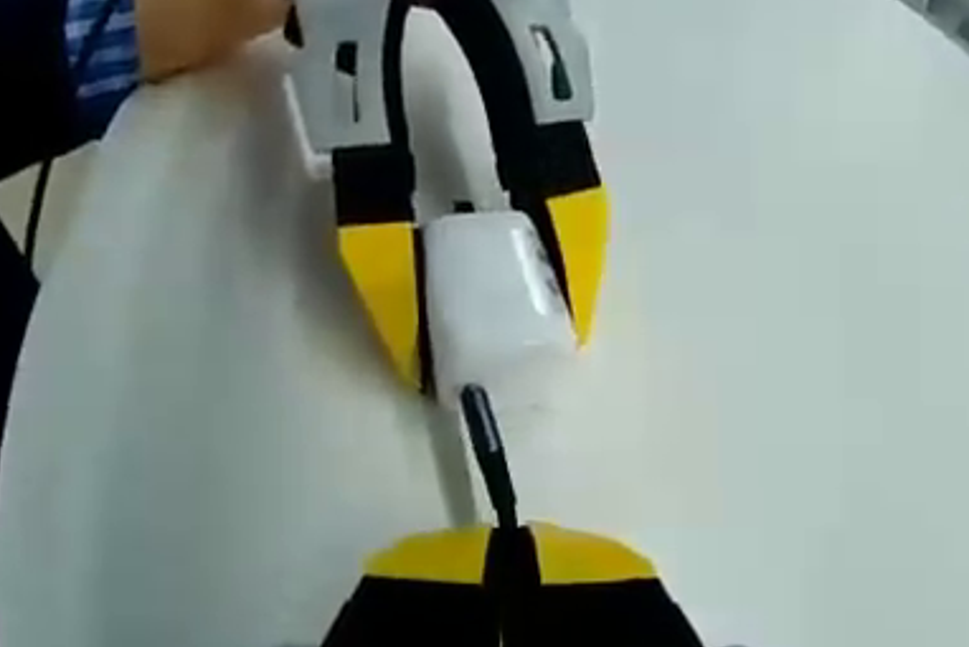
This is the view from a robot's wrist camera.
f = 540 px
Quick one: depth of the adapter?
13.9 cm
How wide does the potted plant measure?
Not in view
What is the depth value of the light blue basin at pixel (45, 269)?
No light blue basin visible
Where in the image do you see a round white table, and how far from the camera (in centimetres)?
(861, 336), 18.8 cm
